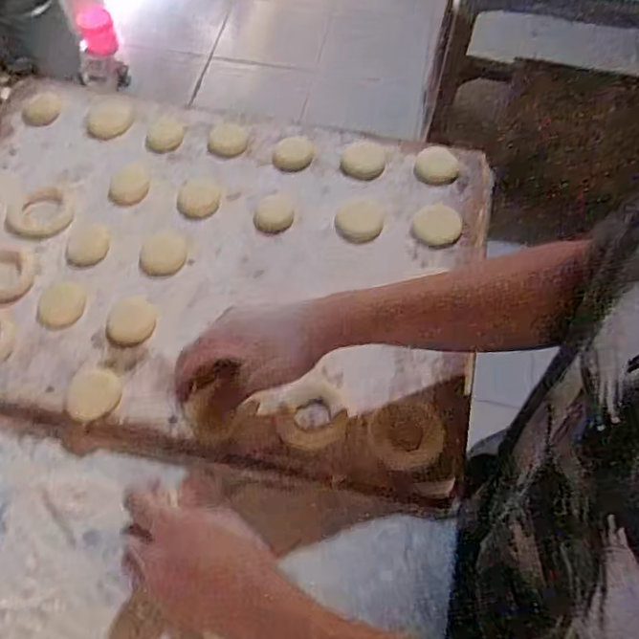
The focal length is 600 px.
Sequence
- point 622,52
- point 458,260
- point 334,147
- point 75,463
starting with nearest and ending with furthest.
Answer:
point 75,463 < point 458,260 < point 334,147 < point 622,52

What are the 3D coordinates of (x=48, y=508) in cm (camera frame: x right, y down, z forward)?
(-24.3, 16.9, 53.9)

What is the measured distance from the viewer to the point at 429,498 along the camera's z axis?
0.530 metres

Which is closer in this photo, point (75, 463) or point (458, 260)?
point (75, 463)

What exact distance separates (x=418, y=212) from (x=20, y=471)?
1.590 feet

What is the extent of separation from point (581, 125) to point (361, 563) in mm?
716

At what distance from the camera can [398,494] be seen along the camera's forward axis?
0.534m

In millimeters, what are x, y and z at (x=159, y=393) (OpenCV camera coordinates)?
(-150, 70, 565)

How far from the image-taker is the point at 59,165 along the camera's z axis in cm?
72.2

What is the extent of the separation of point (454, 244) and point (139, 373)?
1.177ft

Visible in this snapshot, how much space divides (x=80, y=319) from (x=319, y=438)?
270 mm

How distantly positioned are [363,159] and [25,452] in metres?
0.486

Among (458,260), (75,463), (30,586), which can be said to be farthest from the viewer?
(458,260)

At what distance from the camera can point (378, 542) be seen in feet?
1.735

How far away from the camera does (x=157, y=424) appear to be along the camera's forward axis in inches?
21.85

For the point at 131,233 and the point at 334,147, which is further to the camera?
the point at 334,147

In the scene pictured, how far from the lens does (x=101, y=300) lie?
2.027 feet

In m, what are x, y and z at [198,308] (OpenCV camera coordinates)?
(-0.123, -0.011, 0.615)

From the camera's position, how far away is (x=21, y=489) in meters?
0.548

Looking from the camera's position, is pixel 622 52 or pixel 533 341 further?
pixel 622 52

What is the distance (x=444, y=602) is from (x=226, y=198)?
46.8 cm

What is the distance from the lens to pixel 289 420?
0.553 metres

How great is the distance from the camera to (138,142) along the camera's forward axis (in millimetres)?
728
